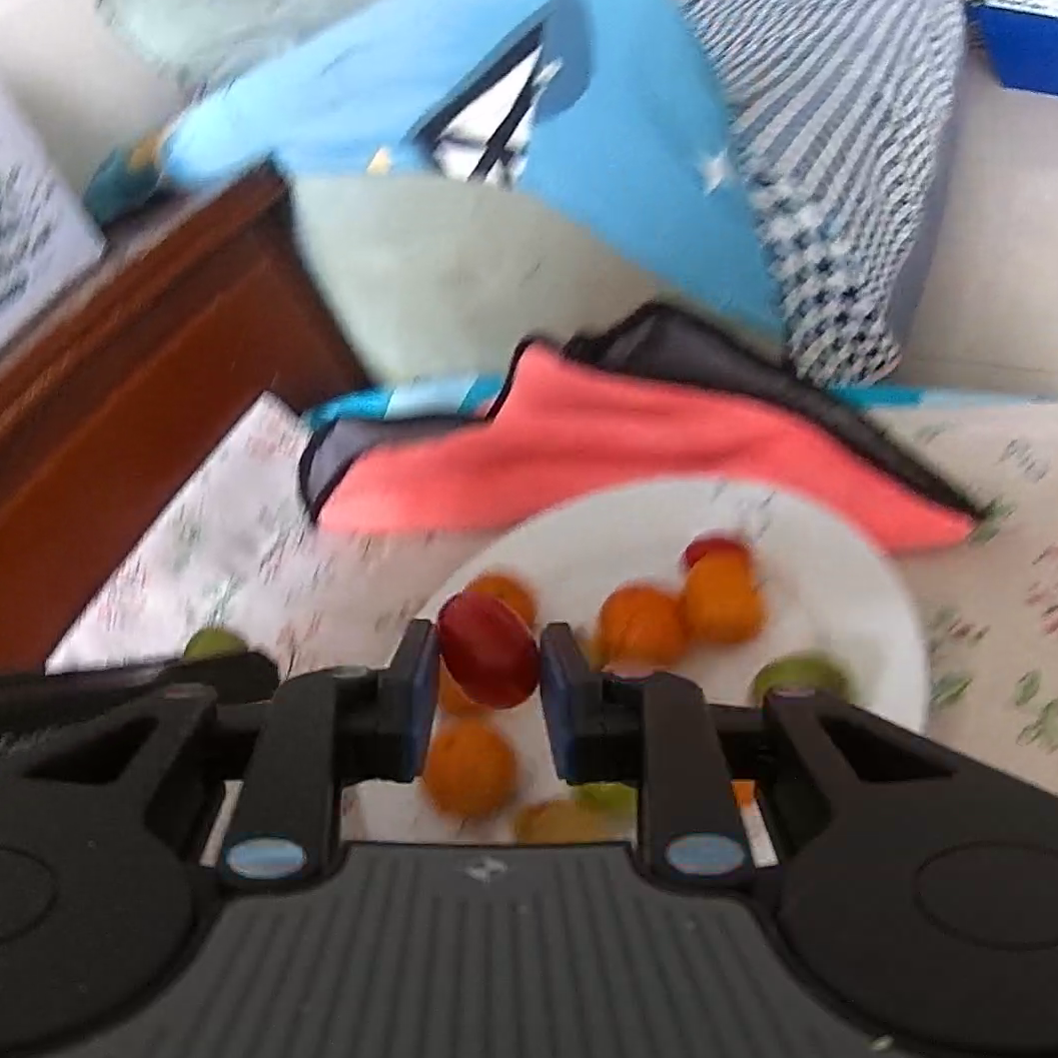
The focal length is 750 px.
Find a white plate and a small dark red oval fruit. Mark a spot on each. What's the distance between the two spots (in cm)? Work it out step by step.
White plate: pixel (836, 597), depth ~ 24.0 cm
Small dark red oval fruit: pixel (491, 656), depth ~ 12.7 cm
Gap in the image plane ~ 12.4 cm
Depth gap = 24.0 - 12.7 = 11.3 cm
Distance = sqrt(gap in the image plane**2 + depth gap**2) = sqrt(12.4**2 + 11.3**2) = 16.8 cm
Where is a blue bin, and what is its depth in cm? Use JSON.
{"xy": [1047, 55], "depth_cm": 104.5}
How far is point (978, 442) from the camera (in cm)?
26.9
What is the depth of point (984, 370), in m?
0.72
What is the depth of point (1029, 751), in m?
0.17
